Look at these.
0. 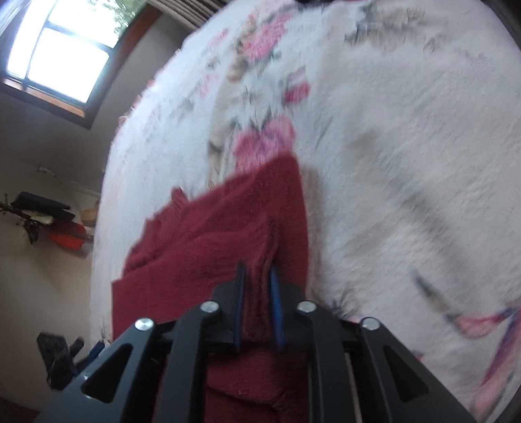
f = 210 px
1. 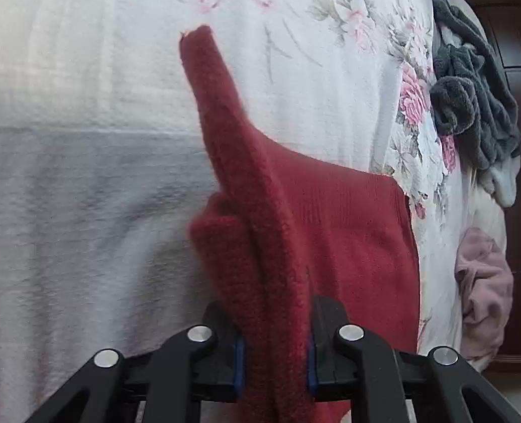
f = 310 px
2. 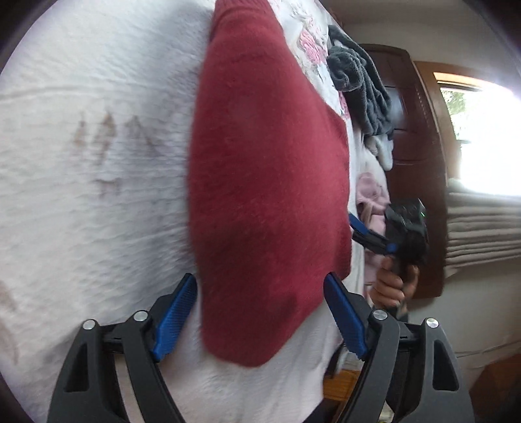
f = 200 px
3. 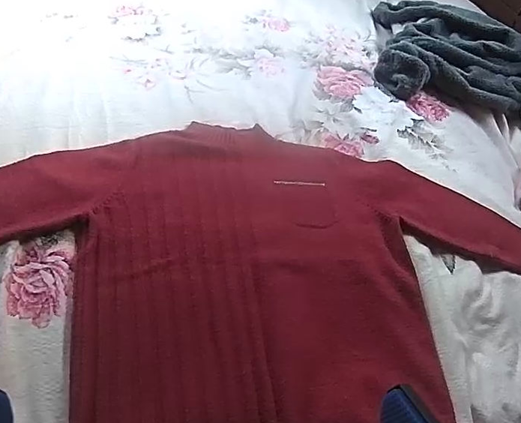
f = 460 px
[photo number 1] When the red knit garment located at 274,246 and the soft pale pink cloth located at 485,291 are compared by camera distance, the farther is the soft pale pink cloth.
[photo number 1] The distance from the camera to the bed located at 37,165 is 6 inches.
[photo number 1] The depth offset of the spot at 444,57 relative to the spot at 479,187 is -6 inches.
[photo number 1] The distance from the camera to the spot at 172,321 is 8 inches.
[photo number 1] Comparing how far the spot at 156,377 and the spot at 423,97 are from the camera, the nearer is the spot at 156,377.
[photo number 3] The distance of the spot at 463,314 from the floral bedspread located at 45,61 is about 37 inches.
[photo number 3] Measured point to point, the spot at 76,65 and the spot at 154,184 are 17 inches apart.
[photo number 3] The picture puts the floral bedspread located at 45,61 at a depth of 35 inches.
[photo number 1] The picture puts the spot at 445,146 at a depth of 24 inches.
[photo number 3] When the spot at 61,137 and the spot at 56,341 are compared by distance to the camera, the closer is the spot at 56,341.
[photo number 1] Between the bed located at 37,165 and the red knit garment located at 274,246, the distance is 6 inches.
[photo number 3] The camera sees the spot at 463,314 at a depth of 25 inches.
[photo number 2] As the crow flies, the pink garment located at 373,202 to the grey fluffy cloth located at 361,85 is 16 inches.
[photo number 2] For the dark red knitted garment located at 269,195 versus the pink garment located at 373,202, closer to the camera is the dark red knitted garment.
